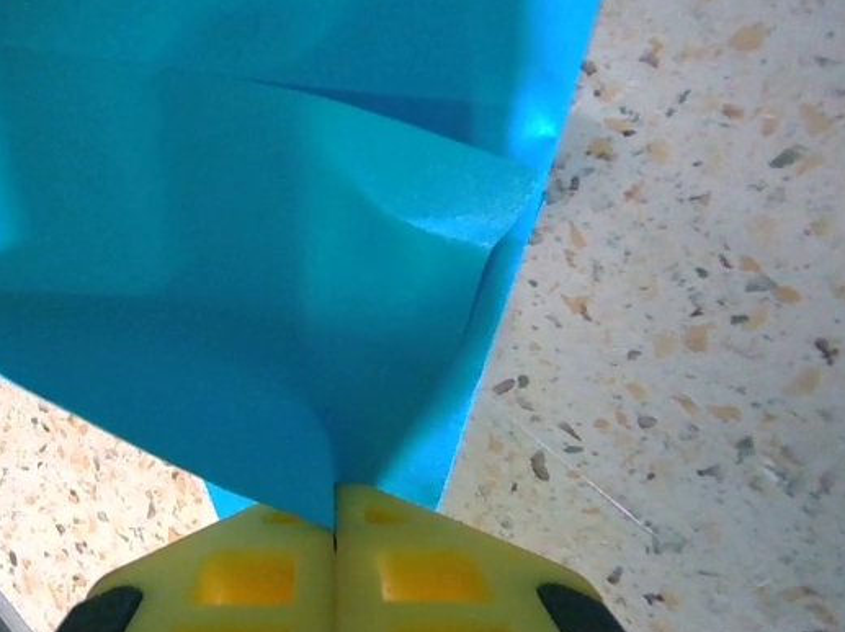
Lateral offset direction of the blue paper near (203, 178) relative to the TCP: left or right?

I'm going with left.

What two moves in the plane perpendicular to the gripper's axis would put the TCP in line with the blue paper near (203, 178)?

It's 2.2 cm left and 4.1 cm up.

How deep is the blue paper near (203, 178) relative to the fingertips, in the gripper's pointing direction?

3.2 cm forward.

